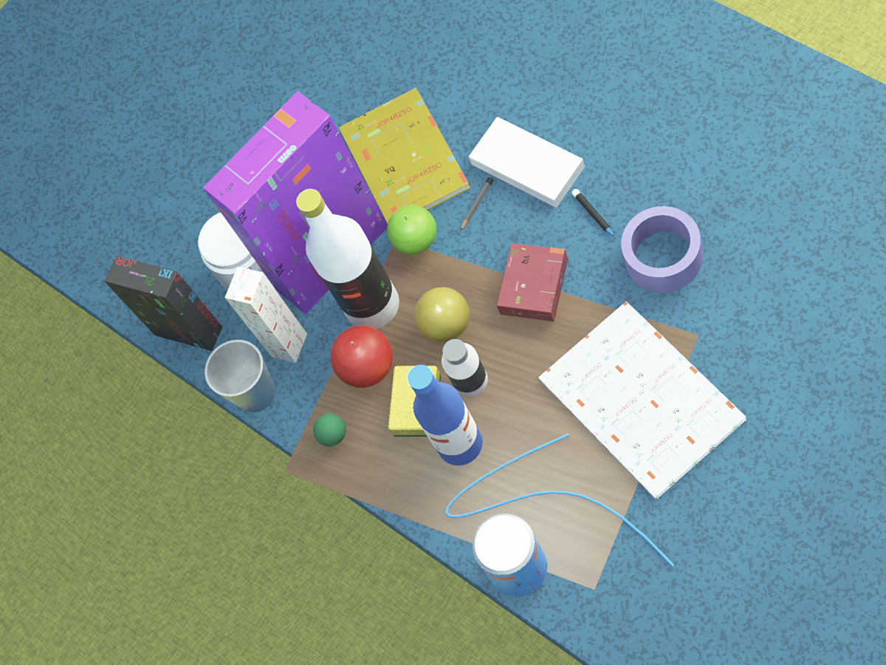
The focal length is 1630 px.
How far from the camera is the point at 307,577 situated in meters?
2.739

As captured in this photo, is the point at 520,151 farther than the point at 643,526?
Yes

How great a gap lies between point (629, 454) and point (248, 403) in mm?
501

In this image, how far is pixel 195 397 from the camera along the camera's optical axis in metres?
2.919

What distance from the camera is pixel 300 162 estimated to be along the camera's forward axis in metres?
1.991

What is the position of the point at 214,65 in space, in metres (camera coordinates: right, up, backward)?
(-0.339, 0.396, -2.419)

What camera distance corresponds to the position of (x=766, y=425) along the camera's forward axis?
202.1 cm

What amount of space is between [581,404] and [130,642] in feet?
3.530

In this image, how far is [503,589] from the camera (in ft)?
6.480

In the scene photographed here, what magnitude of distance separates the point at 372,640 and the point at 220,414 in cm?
50.6

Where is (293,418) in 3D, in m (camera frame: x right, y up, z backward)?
(-0.198, -0.114, -2.161)

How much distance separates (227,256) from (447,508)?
17.46 inches

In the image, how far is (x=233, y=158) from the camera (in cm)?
198.3

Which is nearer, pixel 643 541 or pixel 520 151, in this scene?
pixel 643 541

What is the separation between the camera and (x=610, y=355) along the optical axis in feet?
6.857

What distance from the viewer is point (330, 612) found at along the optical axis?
2.706 metres
